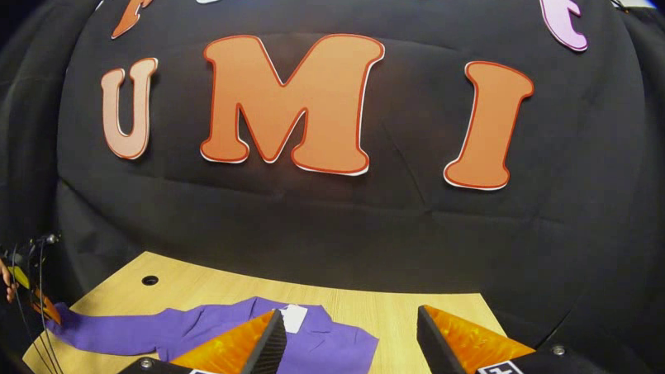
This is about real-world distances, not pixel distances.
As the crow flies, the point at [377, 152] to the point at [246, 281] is 0.547m.
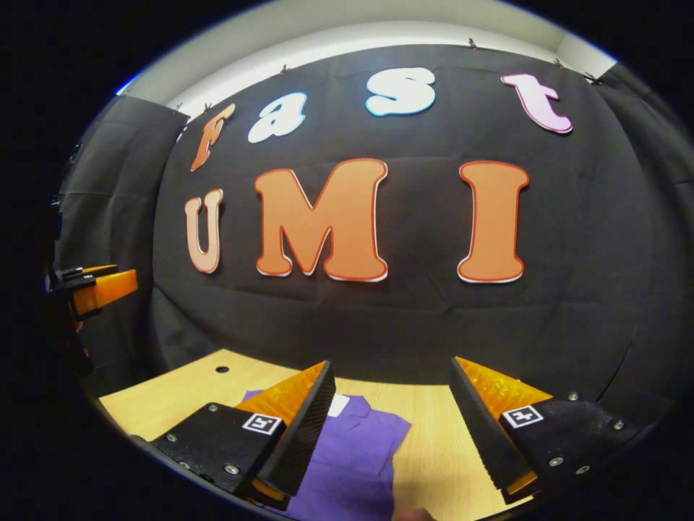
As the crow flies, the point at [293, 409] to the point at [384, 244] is 0.444m.
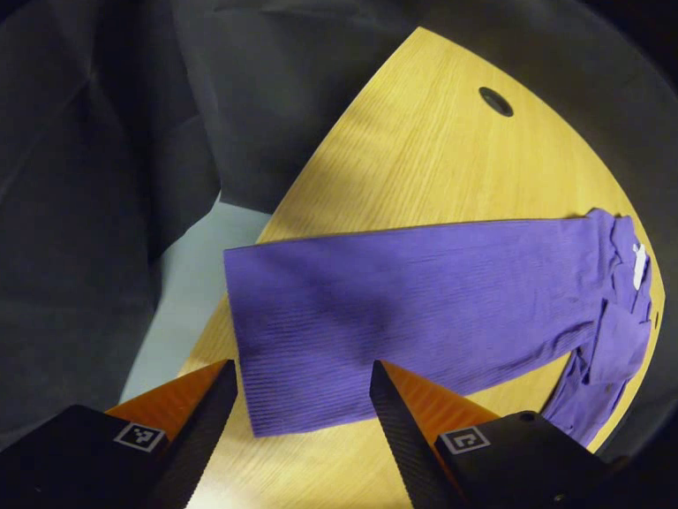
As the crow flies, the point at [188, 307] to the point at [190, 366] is 0.780m.
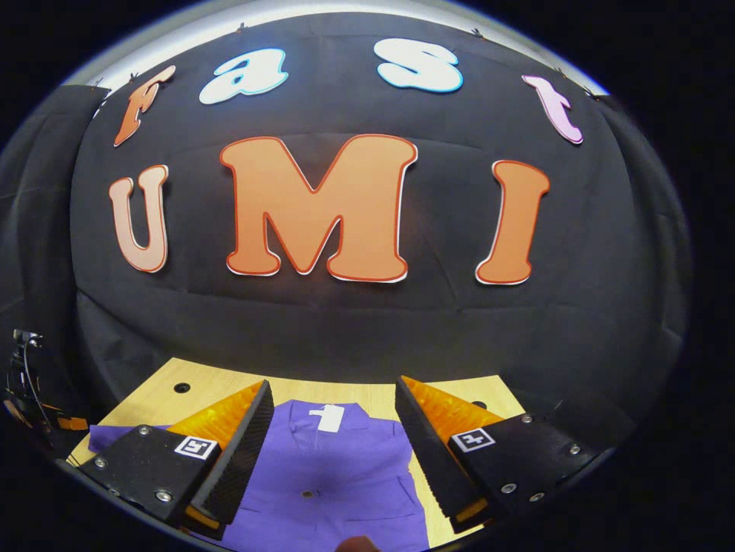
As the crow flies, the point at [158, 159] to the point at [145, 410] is 0.727m.
